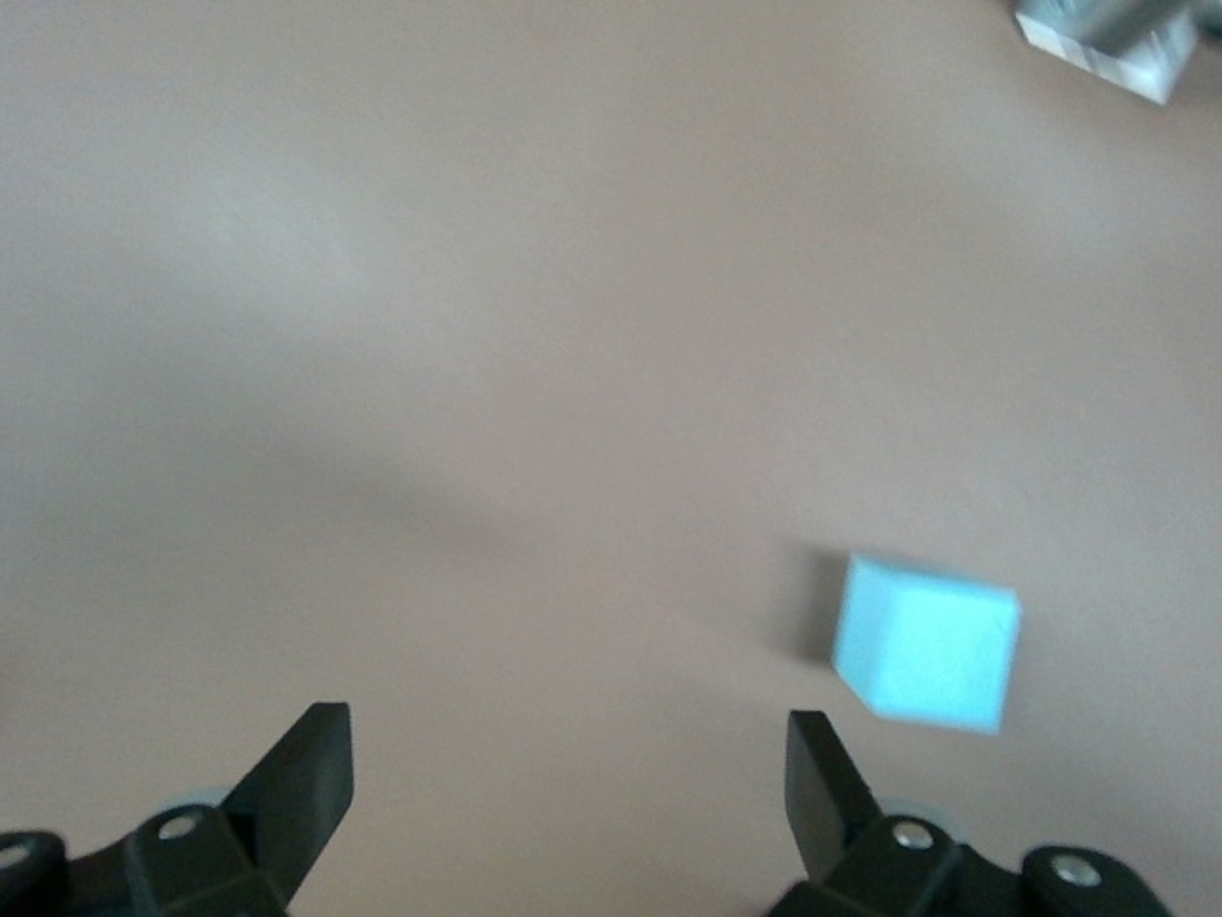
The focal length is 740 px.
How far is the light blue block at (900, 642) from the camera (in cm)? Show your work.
Real span ~ 8.6 cm
Edge pixels: (834, 629), (1012, 665)
Span in the image = sqrt((1012 - 834)**2 + (665 - 629)**2) = 182 px
Depth = focal length * real span / span in the image = 740 * 8.6 / 182 = 35.0 cm
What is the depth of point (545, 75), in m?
0.388
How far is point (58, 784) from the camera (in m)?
0.404
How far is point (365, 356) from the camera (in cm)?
39.4
